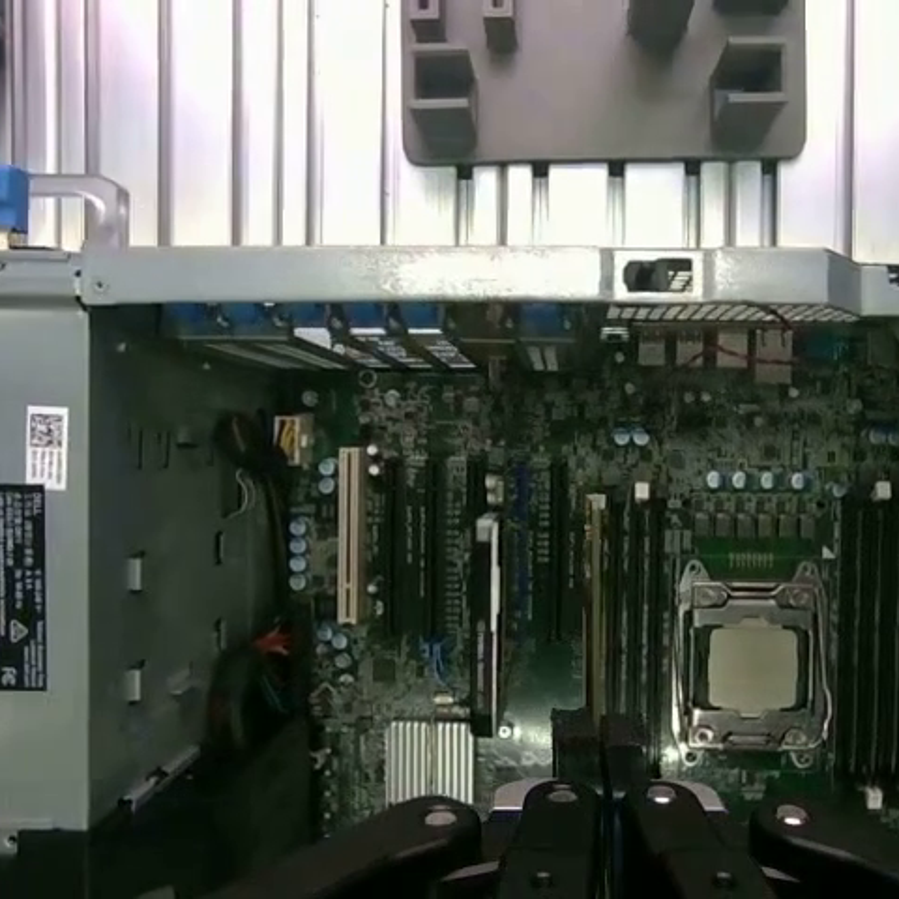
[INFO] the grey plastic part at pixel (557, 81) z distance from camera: 0.380 meters.
